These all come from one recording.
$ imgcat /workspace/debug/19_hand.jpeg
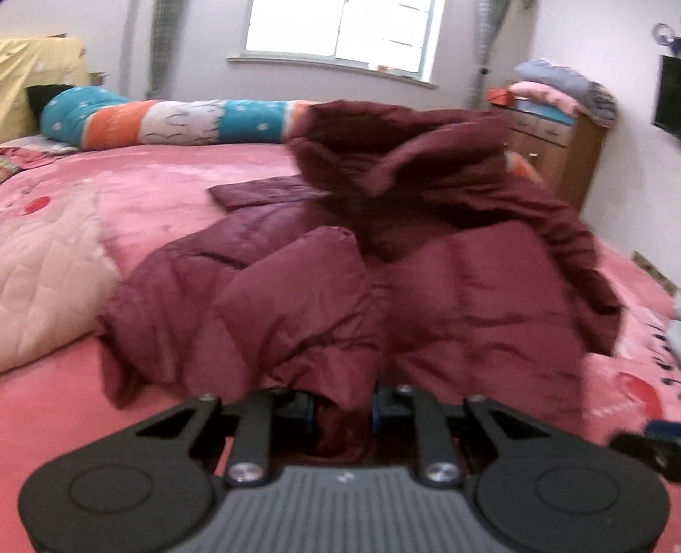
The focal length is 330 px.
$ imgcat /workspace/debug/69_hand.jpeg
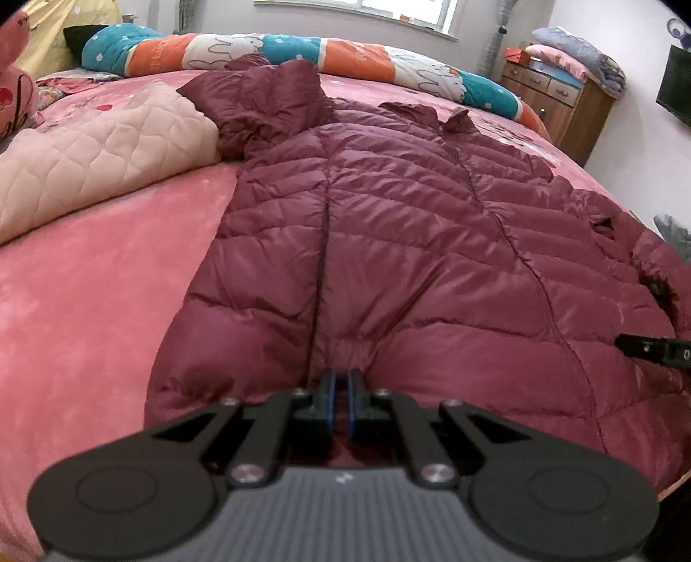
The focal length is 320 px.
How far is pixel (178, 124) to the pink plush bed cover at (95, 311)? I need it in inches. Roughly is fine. approx. 9 inches
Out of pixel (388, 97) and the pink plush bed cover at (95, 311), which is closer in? the pink plush bed cover at (95, 311)
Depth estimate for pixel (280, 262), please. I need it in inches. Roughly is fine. approx. 7 inches
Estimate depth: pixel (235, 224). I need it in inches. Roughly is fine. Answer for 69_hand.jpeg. approx. 8 inches
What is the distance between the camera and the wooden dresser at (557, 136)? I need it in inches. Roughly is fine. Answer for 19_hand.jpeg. approx. 54 inches
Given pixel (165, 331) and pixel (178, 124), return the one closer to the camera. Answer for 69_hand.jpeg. pixel (165, 331)
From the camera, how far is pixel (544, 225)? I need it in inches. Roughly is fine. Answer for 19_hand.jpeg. approx. 8 inches
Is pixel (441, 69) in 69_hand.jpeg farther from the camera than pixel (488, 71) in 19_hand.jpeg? nope
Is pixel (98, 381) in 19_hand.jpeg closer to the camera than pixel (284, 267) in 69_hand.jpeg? nope
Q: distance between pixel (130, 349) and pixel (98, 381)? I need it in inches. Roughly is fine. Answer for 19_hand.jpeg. approx. 3 inches
